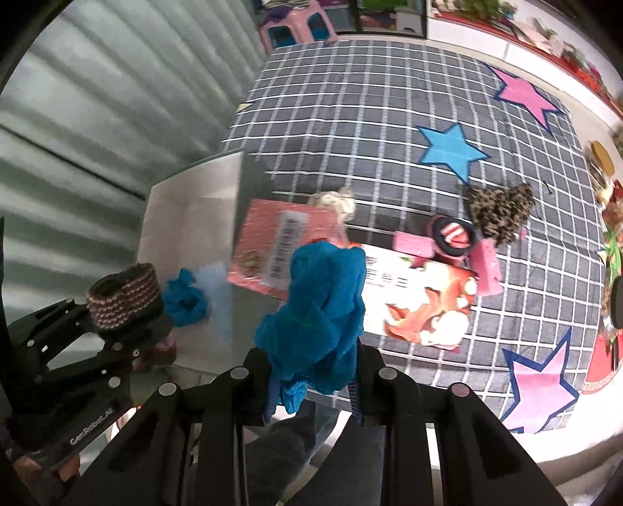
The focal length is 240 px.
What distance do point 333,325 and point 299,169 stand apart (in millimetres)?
323

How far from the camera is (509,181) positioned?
270 millimetres

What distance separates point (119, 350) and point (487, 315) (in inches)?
14.77

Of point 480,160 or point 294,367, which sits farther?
point 480,160

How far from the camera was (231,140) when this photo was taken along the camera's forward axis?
1.340 feet

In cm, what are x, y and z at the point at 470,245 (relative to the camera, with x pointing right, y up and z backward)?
(17.9, 2.2, -23.3)

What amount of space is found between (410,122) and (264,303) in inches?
14.31

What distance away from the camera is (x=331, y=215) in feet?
0.585

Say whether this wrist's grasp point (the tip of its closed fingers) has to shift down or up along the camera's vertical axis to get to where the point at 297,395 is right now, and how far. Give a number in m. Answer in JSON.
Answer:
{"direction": "down", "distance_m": 0.023}

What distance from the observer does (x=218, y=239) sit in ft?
1.201

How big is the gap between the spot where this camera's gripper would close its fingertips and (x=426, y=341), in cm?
15.2

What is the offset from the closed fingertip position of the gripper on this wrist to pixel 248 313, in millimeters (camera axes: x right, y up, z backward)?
(-76, -20, -139)

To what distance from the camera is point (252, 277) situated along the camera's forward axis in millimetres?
184

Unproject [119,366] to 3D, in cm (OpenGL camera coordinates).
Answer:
(-10.4, -5.5, -8.9)

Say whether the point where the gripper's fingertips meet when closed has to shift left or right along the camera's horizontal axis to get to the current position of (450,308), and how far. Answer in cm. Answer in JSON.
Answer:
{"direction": "right", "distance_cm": 13.9}

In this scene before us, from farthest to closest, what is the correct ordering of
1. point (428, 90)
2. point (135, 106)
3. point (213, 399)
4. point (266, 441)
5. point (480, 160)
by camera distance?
point (135, 106), point (266, 441), point (428, 90), point (480, 160), point (213, 399)

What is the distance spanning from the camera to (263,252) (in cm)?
18.6

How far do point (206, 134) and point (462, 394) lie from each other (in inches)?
46.56

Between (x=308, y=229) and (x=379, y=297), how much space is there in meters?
0.108

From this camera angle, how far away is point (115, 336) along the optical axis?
10.2 cm

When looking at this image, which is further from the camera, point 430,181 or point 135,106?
point 135,106

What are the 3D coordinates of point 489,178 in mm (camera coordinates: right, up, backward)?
(271, 134, -281)

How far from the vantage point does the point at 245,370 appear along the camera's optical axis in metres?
0.080

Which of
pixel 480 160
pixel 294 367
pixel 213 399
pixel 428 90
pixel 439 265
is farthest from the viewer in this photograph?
pixel 428 90

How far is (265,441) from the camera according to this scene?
1.264 ft

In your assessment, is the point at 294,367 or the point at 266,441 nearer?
the point at 294,367

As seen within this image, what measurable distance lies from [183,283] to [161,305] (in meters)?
0.222
